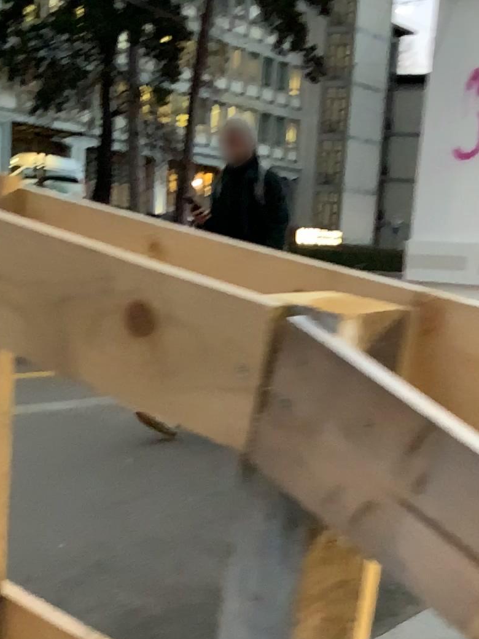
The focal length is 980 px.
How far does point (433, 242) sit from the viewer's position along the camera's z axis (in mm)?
3605

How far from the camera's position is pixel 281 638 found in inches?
33.3

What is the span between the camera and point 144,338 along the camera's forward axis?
86cm

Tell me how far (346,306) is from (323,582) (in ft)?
0.83

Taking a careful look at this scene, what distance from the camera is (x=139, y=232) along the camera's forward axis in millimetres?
1044

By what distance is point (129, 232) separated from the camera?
1.04 meters

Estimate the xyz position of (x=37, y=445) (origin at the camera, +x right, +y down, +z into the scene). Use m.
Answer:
(-0.92, 0.57, 4.43)

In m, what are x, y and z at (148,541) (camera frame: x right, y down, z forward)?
(-0.32, 0.77, 3.34)

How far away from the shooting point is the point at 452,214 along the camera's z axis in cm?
356

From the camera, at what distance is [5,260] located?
96 centimetres

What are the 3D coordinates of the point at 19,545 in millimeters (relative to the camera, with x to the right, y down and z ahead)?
(-760, 781, 3340)

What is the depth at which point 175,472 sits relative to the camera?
13.4 feet

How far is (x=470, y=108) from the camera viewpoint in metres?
3.51
